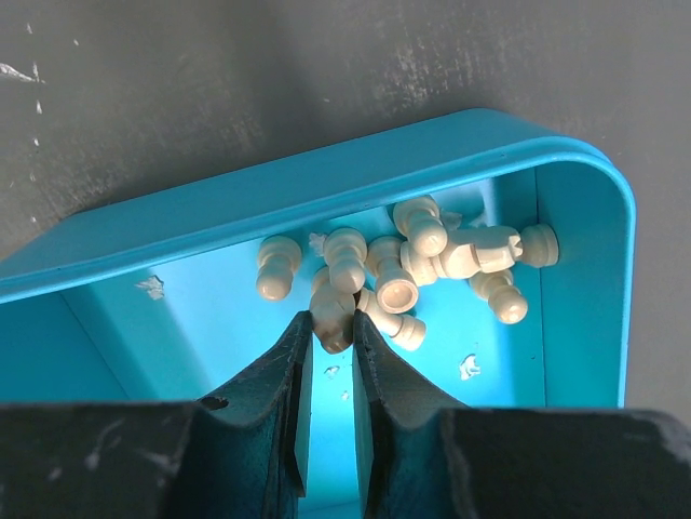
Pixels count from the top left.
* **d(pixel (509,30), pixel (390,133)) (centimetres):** 4.8
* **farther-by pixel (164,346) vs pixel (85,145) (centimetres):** 3.5
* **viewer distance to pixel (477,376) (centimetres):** 19.1
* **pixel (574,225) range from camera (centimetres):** 12.6
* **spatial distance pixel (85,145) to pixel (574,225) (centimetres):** 16.0
